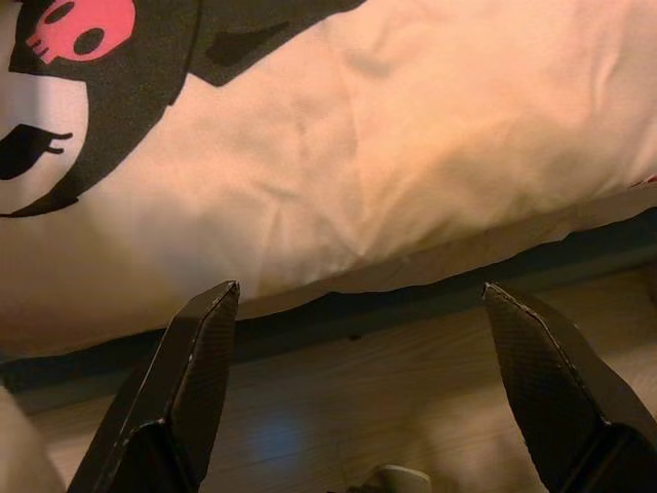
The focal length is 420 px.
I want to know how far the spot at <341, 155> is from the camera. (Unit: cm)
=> About 14.1 cm.
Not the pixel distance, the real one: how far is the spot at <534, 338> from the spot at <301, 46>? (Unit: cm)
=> About 11.3 cm.
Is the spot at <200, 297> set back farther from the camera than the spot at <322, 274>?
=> No.
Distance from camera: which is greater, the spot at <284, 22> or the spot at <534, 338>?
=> The spot at <284, 22>.
